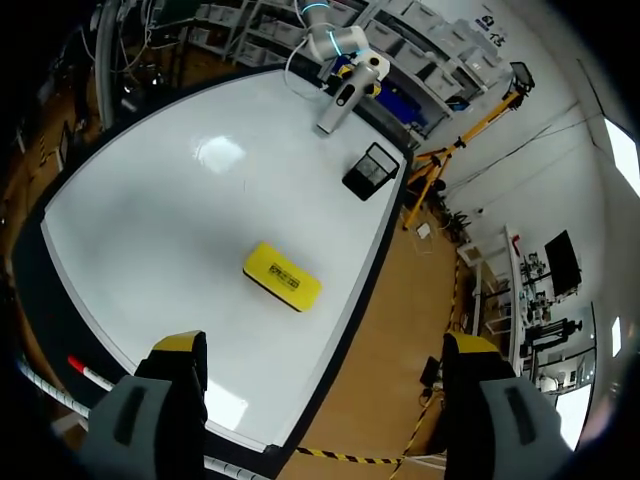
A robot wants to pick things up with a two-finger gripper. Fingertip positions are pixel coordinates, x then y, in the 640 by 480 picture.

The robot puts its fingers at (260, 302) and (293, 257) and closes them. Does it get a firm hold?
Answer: Yes

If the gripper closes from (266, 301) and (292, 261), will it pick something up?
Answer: Yes

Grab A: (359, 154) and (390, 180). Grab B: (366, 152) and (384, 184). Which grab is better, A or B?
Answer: A

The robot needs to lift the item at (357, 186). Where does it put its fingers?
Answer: [[359, 154], [390, 181]]

